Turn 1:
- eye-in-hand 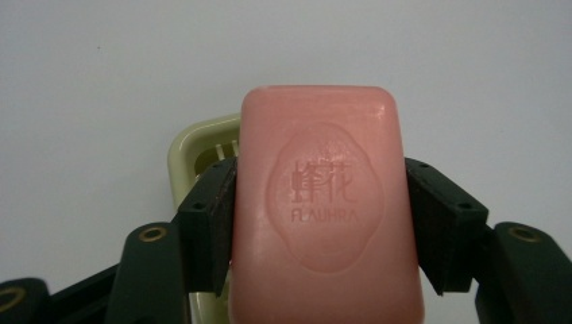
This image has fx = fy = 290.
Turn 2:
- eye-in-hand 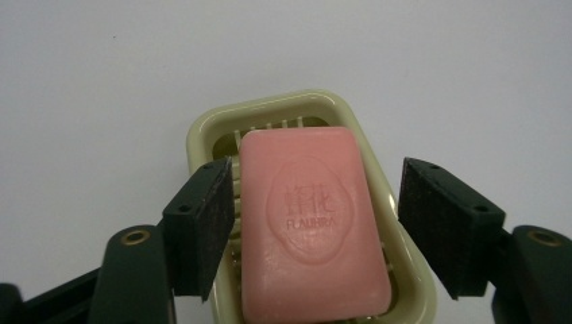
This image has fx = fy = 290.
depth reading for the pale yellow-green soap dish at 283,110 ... 153 millimeters.
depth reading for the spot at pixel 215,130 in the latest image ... 144 millimeters.
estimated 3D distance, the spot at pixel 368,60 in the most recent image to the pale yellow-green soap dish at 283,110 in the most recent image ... 96 millimeters.
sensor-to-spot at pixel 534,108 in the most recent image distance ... 196 millimeters.
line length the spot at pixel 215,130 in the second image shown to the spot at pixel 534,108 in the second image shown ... 211 millimeters.
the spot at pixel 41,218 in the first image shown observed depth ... 154 millimeters.
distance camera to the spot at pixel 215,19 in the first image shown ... 230 millimeters.
